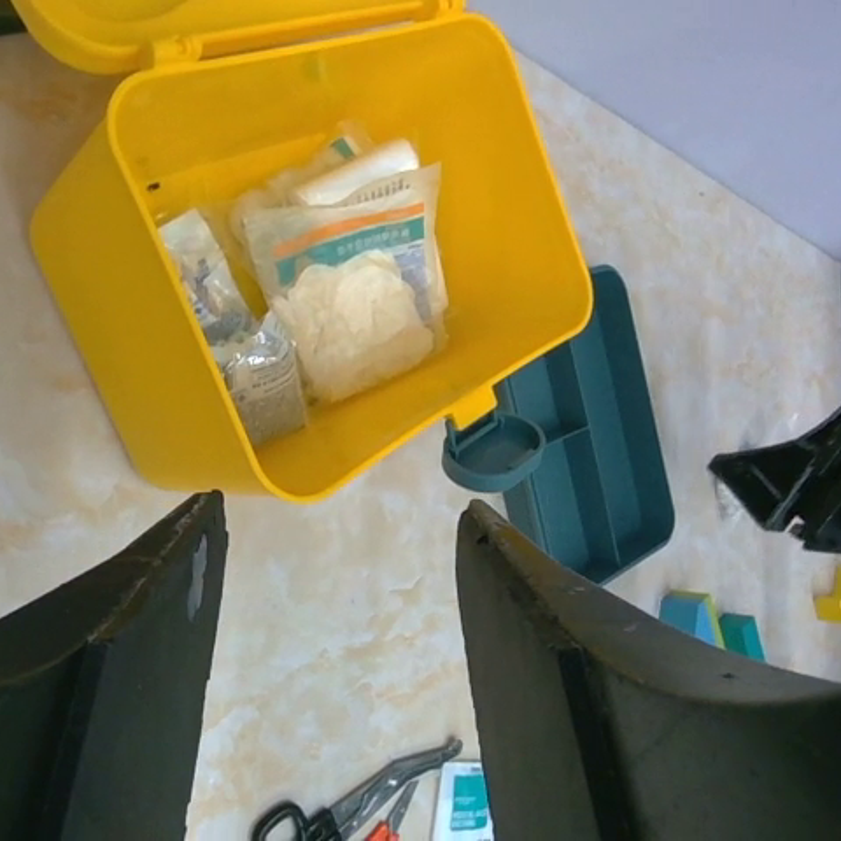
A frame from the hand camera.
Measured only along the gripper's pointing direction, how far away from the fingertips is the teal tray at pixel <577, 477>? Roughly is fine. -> About 24 cm.
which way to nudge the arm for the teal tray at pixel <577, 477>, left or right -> I'd say right.
